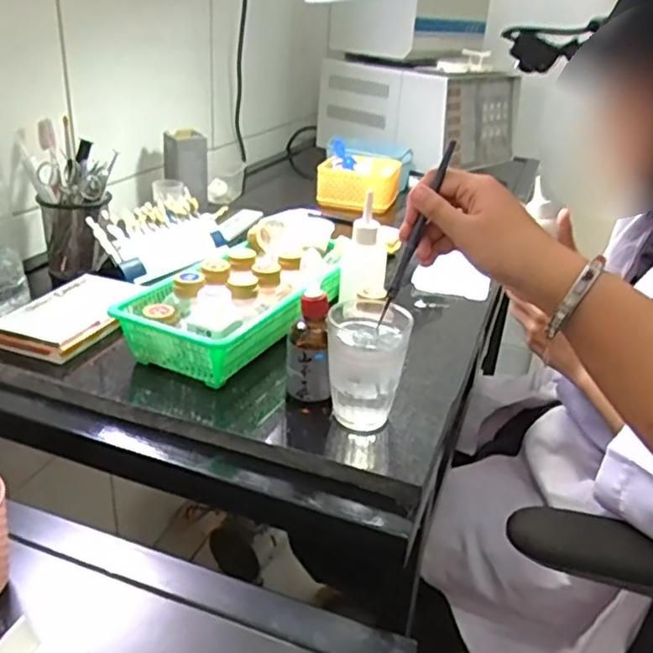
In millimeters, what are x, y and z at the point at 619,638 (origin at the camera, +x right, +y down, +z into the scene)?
(322, 343, 697)

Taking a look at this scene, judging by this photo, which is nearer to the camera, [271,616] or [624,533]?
[271,616]

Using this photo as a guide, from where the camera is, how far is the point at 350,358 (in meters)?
0.49

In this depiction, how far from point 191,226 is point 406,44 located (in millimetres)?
672

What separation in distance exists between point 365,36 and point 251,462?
1082mm

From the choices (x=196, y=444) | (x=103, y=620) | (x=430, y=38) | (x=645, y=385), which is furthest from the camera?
(x=430, y=38)

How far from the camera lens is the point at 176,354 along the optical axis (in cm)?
56.6

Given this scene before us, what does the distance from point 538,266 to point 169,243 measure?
511mm

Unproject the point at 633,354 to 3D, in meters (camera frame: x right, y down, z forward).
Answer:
(0.193, 0.018, 0.399)

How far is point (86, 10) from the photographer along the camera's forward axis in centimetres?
84.0

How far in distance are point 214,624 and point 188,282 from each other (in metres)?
0.29

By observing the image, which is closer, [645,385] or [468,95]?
[645,385]

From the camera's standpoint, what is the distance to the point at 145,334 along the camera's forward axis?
56.2 centimetres

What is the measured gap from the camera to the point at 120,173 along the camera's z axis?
3.287ft

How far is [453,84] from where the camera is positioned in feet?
4.21

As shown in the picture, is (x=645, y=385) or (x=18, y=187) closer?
(x=645, y=385)

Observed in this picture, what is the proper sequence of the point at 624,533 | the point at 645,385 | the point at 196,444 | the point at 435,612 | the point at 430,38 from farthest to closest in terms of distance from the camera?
the point at 430,38 → the point at 435,612 → the point at 624,533 → the point at 196,444 → the point at 645,385

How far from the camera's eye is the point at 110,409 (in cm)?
54.7

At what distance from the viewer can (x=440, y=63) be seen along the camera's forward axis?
1305 mm

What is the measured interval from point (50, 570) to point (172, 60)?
2.881 ft

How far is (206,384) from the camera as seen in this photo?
568mm

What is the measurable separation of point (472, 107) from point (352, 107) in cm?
25.8

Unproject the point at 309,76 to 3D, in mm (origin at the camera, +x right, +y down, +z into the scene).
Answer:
(-41, -602, 1529)
